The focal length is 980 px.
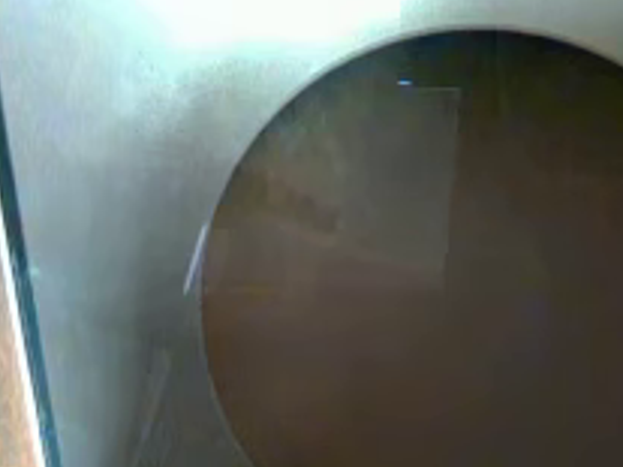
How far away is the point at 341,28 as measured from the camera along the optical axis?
7.1 cm

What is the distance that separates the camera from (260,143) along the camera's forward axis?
74mm

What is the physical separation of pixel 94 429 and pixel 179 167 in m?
0.022

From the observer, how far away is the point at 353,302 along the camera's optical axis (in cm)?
7.4

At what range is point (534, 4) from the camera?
0.068 m

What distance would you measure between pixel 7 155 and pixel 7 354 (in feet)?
0.478

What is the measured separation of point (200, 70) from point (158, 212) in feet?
0.036

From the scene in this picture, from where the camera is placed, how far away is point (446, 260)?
72 millimetres

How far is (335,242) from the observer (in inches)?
2.91

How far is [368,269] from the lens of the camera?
0.241ft

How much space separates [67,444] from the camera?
0.082 meters

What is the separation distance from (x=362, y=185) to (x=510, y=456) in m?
0.023

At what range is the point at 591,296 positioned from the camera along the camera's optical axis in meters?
0.069

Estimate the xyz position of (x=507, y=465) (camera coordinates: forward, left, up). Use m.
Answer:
(0.073, -0.015, -0.018)

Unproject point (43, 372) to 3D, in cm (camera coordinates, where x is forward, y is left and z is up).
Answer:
(8.1, 2.0, -1.1)

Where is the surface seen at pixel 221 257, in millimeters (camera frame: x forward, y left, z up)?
(76, 6, -2)
